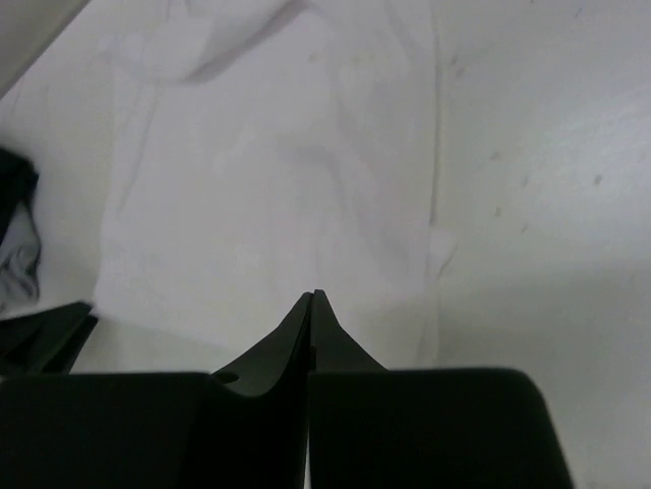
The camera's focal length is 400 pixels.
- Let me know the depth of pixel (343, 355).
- Roughly 88 millimeters.
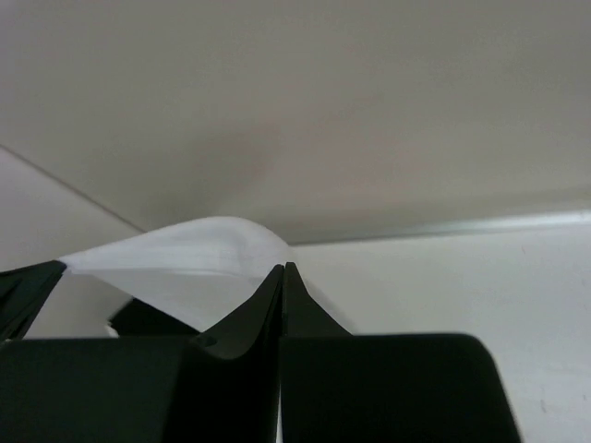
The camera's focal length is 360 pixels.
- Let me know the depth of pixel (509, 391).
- Roughly 458 millimeters.
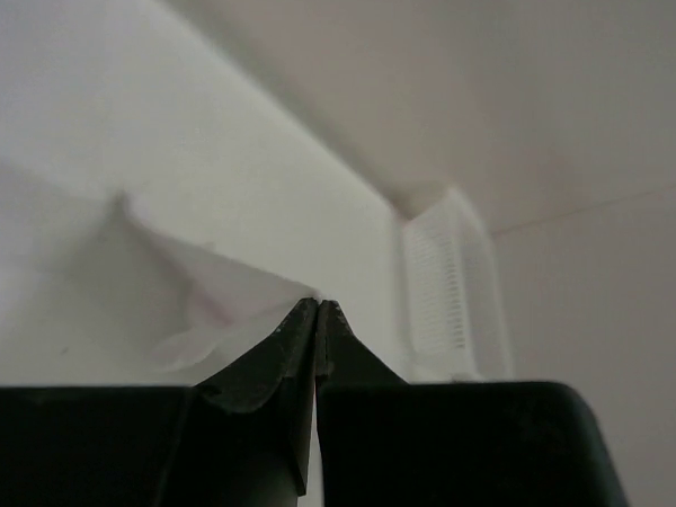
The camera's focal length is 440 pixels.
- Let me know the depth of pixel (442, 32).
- Roughly 511 millimeters.
